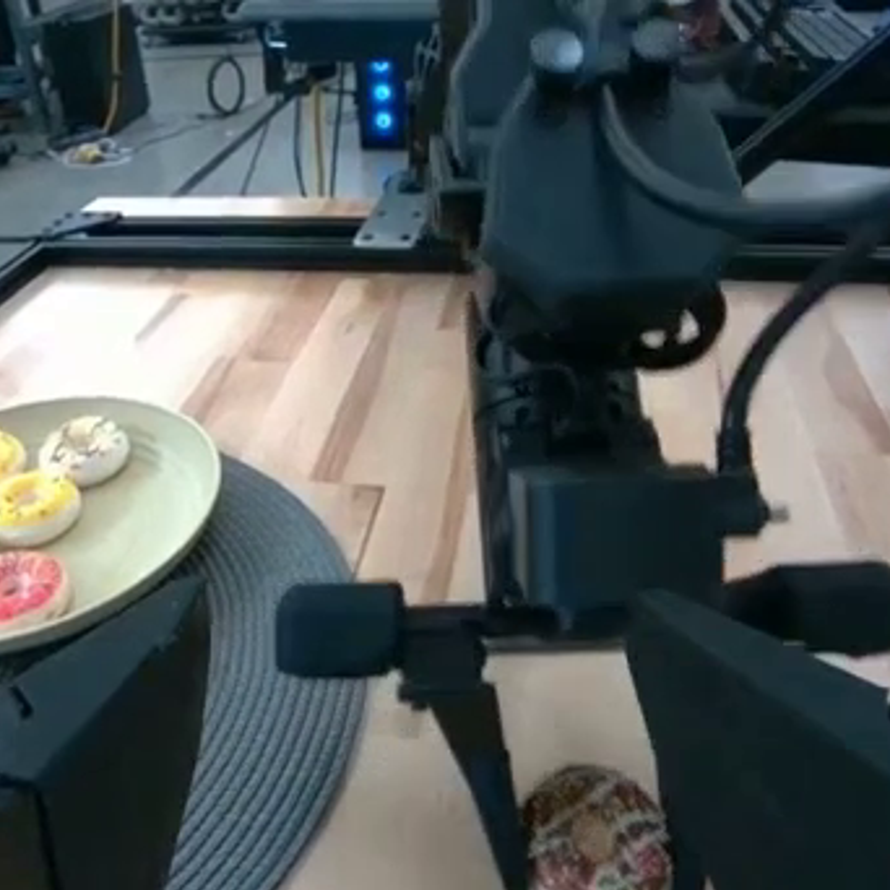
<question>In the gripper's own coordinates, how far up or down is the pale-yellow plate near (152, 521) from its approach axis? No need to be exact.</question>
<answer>down by 0.11 m</answer>
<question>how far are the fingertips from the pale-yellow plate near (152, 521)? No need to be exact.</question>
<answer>around 0.34 m</answer>
